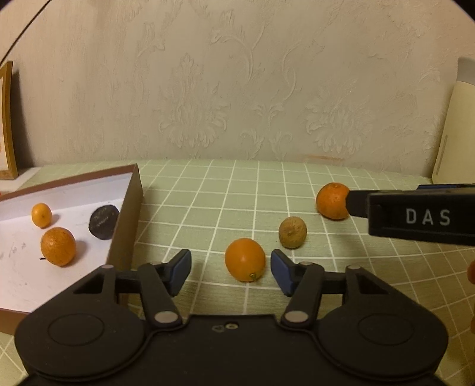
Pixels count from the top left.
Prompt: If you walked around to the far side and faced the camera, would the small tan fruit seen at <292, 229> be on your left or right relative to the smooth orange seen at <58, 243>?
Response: Left.

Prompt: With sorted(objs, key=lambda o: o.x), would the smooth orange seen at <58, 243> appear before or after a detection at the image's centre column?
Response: Before.

